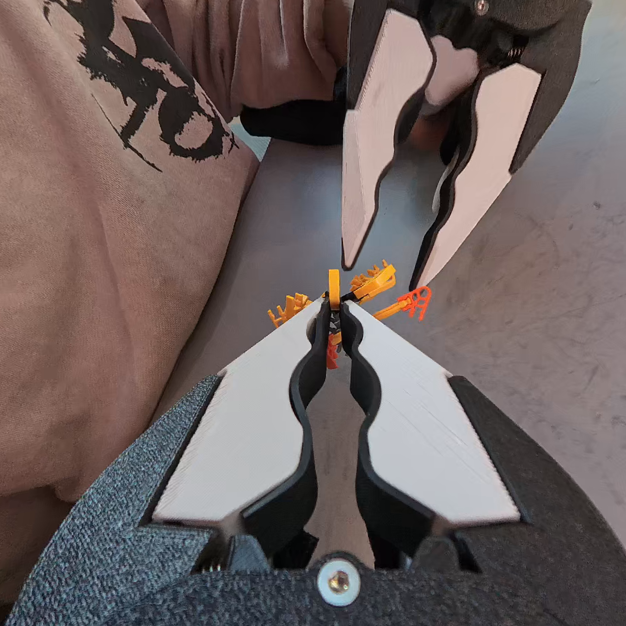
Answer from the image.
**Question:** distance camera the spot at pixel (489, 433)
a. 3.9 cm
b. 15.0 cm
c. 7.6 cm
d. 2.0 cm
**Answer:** c

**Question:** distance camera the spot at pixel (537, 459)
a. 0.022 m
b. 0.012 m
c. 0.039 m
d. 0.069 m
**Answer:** d

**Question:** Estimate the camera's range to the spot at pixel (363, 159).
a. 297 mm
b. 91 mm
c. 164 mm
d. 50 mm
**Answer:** c

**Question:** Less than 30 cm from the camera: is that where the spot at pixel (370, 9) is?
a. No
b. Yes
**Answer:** b

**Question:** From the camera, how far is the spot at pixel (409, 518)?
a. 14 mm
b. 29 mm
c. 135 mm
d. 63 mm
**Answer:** d

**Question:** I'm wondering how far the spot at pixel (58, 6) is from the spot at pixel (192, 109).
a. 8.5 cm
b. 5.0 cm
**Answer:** a

